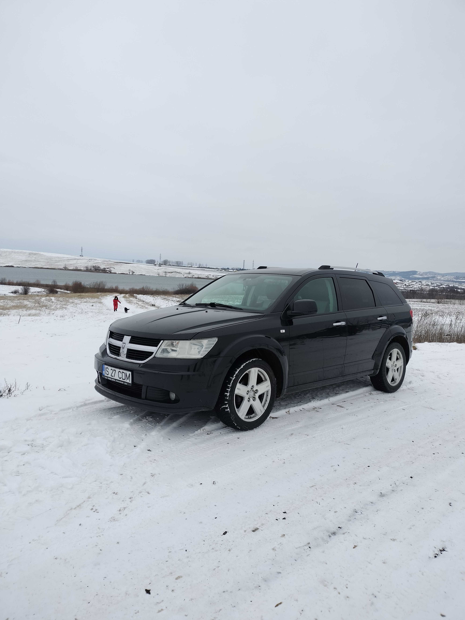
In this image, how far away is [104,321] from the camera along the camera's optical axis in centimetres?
1580

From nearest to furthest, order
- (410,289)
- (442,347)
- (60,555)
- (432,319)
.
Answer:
(60,555), (442,347), (432,319), (410,289)

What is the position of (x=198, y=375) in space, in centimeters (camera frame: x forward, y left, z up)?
(385, 33, -64)

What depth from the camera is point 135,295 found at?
142ft

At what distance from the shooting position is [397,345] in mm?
6070

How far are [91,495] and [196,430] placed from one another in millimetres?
1416

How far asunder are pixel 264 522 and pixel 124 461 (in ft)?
4.50

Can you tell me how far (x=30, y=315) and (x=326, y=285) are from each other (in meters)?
15.7

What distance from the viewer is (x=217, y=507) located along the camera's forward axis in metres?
2.81

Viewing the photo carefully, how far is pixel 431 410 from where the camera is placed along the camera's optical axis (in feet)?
16.7

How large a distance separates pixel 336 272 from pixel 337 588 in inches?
161

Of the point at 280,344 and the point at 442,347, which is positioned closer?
the point at 280,344

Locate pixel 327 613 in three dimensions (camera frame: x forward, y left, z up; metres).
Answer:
(1.94, -0.47, -1.50)

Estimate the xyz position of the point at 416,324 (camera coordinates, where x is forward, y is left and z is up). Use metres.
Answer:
(16.84, -7.89, -0.62)

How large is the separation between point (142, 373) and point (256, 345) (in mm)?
1218

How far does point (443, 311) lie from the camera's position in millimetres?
28984

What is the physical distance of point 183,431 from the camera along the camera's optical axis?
4090mm

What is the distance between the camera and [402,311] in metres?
6.25

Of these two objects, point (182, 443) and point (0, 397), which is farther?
point (0, 397)

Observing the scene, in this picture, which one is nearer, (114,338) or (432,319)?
(114,338)

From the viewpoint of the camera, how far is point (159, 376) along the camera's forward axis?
3836 mm

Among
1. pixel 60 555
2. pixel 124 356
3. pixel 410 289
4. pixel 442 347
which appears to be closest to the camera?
pixel 60 555

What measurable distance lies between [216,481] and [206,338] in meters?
1.36
